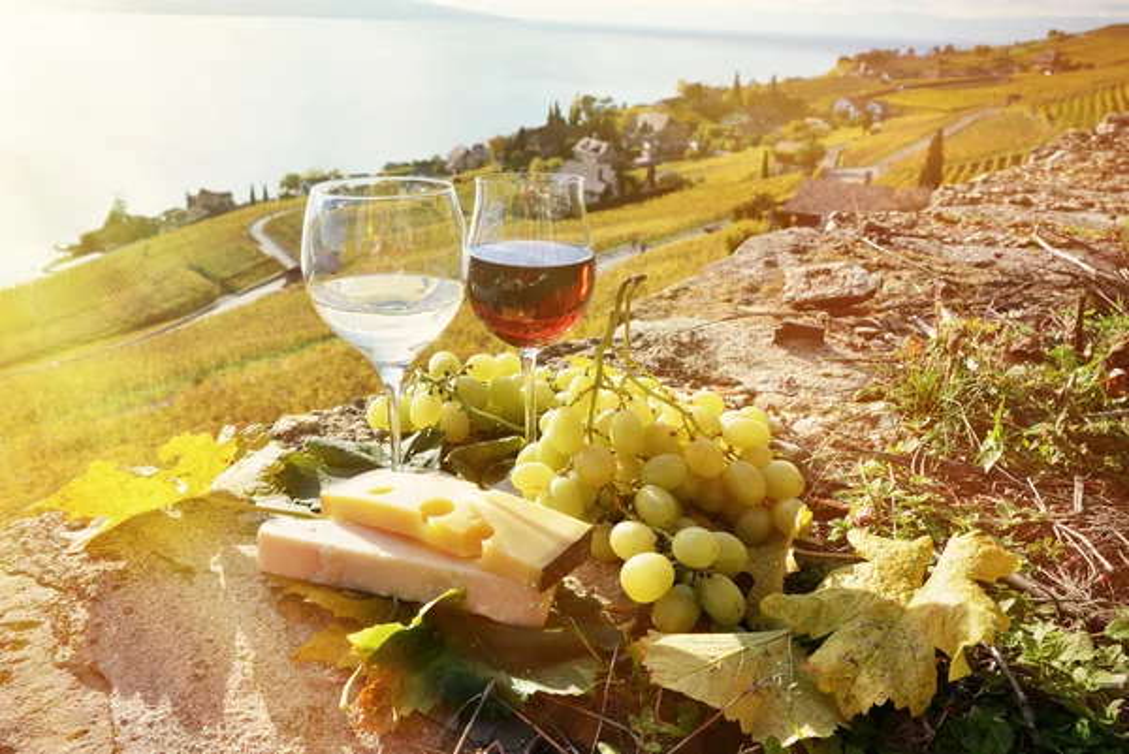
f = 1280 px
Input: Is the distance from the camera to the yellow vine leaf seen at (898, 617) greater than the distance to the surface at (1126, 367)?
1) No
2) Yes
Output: 1) No
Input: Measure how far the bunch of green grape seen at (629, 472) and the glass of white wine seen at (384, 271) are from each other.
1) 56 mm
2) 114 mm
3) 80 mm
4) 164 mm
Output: 4) 164 mm
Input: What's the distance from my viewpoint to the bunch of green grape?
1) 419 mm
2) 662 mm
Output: 2) 662 mm
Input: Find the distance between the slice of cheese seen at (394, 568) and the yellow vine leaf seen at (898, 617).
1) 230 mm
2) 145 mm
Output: 1) 230 mm
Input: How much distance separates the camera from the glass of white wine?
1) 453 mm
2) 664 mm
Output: 2) 664 mm
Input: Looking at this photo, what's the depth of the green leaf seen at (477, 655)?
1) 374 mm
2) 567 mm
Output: 2) 567 mm
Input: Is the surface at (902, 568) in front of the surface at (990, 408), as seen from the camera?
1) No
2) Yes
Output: 2) Yes
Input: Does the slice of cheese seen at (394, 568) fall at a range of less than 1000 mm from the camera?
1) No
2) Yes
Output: 2) Yes
